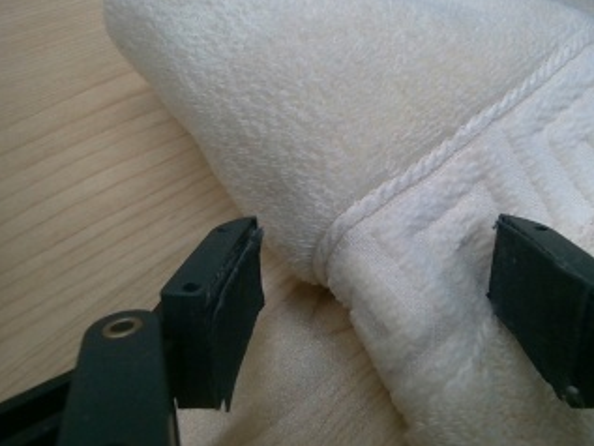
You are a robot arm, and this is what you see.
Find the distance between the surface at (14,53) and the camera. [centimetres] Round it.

18 centimeters

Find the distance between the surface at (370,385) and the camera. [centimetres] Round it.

11 centimeters

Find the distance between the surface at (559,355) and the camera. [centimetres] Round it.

7 centimeters

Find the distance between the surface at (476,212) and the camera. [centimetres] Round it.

9 centimeters

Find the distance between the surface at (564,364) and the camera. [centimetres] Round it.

7 centimeters

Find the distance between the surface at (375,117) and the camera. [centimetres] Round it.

11 centimeters

